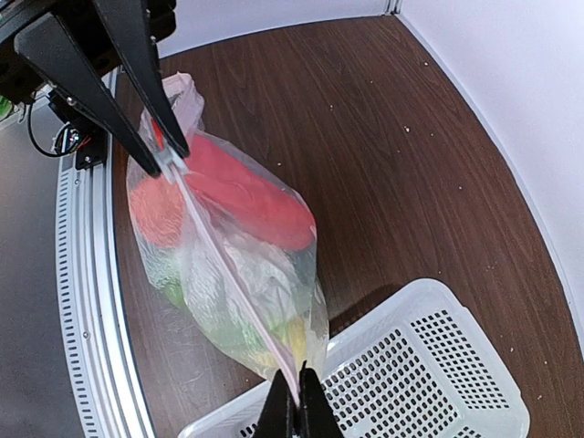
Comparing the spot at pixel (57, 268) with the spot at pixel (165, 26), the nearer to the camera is the spot at pixel (165, 26).
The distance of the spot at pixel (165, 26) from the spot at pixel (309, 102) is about 16.7 inches.
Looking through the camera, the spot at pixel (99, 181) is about 18.5 inches away.
